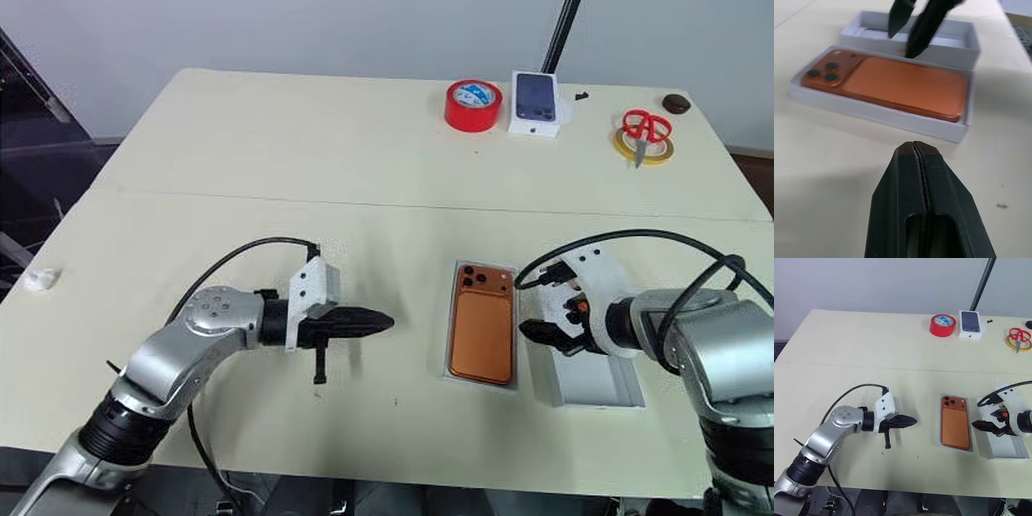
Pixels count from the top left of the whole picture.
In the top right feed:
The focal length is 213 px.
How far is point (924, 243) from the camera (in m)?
0.06
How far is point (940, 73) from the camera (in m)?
0.22
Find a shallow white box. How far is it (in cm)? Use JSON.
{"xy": [877, 114], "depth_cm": 18.7}
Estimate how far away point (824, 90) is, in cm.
19.3
